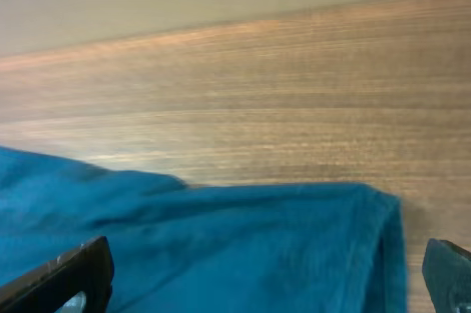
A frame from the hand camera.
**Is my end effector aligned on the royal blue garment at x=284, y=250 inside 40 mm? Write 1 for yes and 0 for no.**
0

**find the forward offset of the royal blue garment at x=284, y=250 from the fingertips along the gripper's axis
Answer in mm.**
73 mm more.

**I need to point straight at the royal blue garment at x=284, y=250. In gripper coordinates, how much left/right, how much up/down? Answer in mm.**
Shift 5 mm right and 70 mm down.

